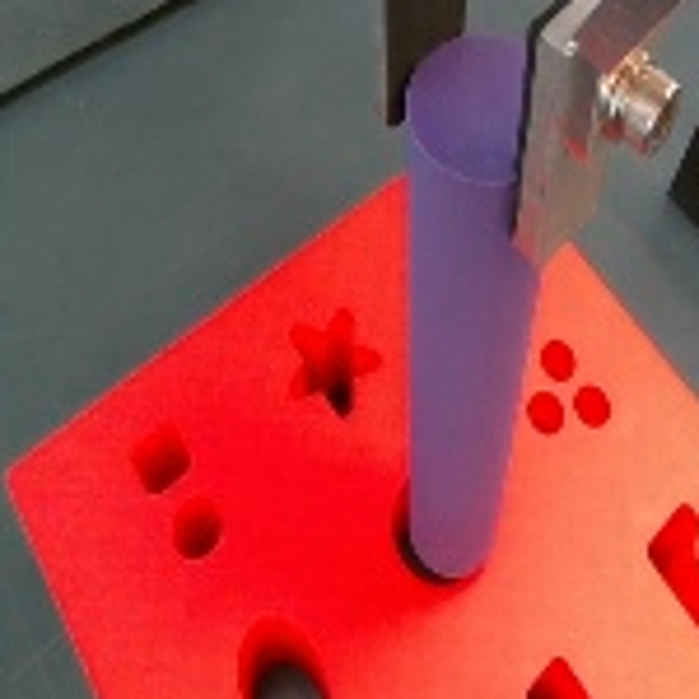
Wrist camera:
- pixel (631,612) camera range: 25.6 cm.
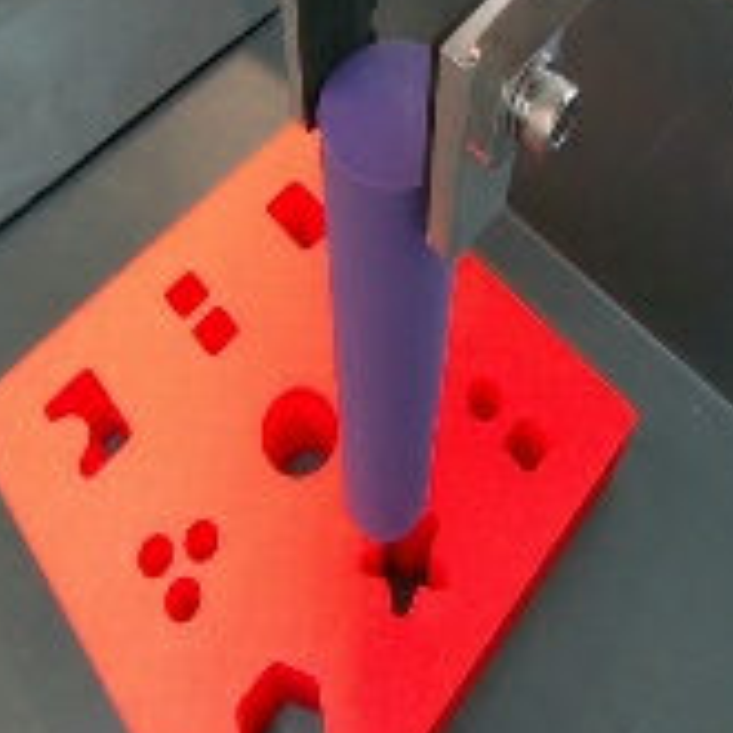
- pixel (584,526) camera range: 35.3 cm.
